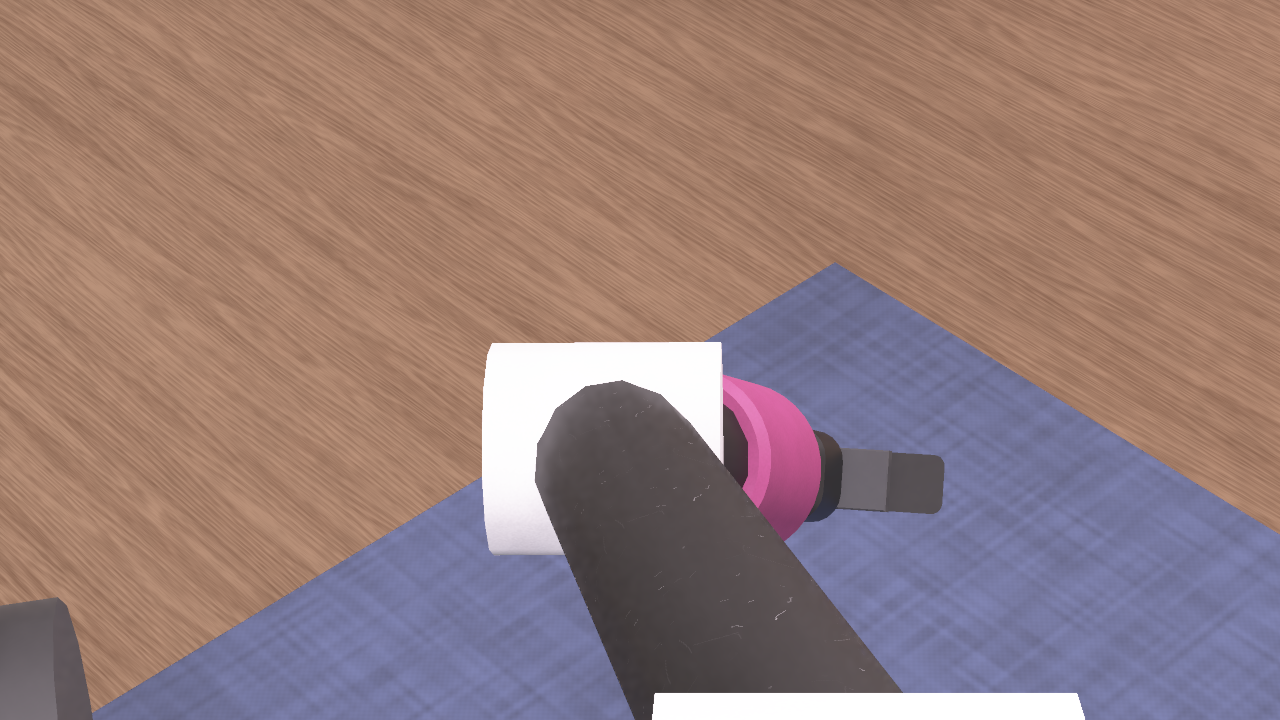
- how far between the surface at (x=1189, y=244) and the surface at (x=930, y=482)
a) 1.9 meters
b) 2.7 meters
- a
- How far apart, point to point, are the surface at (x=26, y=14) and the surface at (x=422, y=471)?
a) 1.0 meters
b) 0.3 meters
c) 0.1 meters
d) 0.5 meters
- a
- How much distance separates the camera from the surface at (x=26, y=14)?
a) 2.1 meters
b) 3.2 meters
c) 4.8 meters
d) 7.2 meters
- b
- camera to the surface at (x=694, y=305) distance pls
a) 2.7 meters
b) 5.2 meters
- a
